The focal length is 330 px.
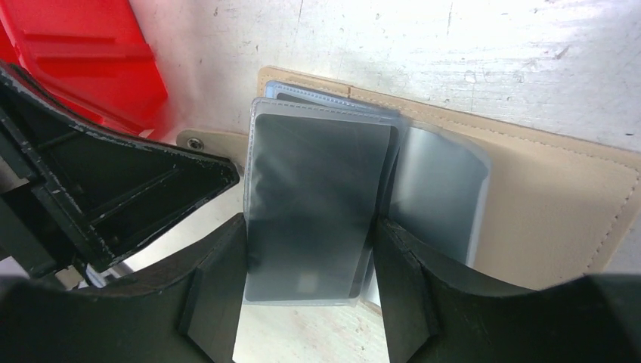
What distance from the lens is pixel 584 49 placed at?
0.091 metres

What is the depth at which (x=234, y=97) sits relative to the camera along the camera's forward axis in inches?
7.71

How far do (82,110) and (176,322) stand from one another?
7.59 inches

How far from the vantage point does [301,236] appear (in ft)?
0.451

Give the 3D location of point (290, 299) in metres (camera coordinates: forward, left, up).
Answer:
(0.147, 0.012, -0.053)

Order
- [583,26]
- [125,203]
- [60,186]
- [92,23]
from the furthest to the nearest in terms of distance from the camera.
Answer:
[92,23]
[125,203]
[60,186]
[583,26]

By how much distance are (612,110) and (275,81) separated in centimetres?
13.1

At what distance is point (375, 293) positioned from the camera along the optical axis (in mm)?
154

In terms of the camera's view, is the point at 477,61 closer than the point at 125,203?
Yes

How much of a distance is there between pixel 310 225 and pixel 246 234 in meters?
0.026

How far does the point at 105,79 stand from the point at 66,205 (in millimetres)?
110

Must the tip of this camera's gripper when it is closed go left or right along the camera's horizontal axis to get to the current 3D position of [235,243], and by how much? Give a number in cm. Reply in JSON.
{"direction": "left", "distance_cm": 2.6}

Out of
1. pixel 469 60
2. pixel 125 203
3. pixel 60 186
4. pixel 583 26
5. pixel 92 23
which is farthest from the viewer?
pixel 92 23

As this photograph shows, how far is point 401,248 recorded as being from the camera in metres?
0.101

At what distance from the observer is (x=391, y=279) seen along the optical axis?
109mm

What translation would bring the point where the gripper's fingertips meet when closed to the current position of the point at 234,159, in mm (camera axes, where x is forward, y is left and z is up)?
(61, 50, 32)

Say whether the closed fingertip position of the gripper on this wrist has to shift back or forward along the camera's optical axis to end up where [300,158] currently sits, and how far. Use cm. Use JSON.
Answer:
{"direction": "back", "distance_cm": 2.2}

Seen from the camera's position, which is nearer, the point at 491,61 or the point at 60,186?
the point at 491,61

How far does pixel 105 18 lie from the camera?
22.5cm

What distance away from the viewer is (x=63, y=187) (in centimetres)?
14.0

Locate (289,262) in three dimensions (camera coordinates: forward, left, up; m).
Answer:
(0.141, 0.012, -0.035)

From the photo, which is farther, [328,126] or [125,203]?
[125,203]

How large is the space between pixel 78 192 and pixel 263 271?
0.093 meters

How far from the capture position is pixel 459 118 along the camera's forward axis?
0.118 m

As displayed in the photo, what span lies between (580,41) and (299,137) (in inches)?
3.57

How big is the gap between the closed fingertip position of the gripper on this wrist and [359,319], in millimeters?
71

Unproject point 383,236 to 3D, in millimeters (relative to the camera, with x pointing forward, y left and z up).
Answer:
(122, -24, -21)
